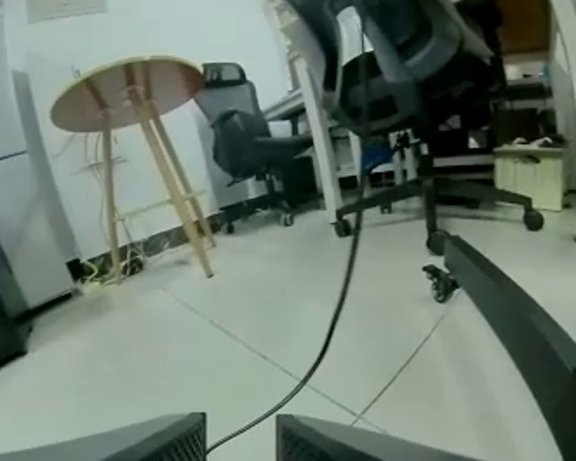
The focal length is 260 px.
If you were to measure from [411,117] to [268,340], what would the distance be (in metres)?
0.64

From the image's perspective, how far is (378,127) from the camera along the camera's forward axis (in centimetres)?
74.7

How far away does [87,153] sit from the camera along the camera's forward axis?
1.19m

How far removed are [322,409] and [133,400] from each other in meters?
0.28

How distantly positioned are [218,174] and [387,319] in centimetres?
162.1

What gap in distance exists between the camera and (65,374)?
0.36 m

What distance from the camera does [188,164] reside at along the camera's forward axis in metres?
1.63

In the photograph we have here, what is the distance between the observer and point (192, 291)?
2.324 ft

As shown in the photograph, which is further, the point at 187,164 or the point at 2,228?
the point at 187,164

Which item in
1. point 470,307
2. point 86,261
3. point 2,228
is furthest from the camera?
point 86,261

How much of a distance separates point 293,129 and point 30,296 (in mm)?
1775

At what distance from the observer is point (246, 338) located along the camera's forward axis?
1.398 ft

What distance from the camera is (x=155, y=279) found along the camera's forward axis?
928 millimetres

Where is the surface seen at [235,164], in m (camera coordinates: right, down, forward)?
(-0.297, -0.396, 1.538)

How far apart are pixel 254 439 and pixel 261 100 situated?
2.34m

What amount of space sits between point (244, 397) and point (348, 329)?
20.0 cm

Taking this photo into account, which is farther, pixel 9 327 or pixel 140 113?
pixel 140 113

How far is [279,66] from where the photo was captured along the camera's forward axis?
232.2 centimetres

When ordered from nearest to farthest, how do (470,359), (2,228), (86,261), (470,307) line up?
1. (470,359)
2. (470,307)
3. (2,228)
4. (86,261)

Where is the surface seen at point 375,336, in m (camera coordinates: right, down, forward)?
(0.136, 0.154, 0.373)

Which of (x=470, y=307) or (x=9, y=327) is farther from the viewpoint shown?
(x=9, y=327)

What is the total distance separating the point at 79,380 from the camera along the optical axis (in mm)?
341

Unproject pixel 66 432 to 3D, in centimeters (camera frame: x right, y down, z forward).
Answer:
(-31.2, 28.0, 21.8)
